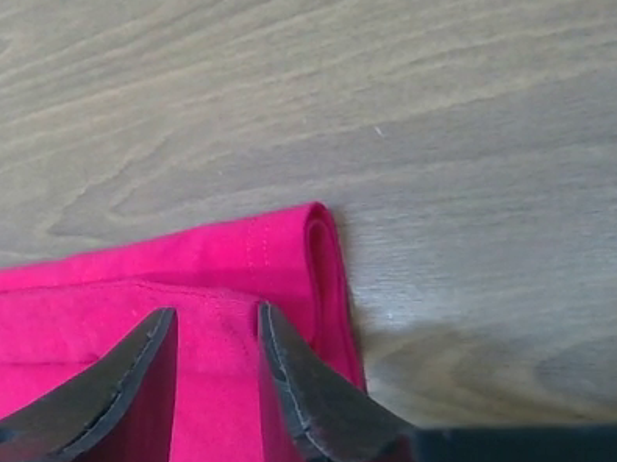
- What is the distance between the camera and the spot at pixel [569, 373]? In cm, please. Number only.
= 16.5
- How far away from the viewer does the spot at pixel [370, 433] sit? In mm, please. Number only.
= 75
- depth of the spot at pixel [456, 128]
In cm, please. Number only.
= 19.0
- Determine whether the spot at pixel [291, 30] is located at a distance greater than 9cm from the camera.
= yes
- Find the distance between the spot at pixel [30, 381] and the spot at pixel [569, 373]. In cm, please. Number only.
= 20.8
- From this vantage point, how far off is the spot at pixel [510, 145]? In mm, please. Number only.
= 182
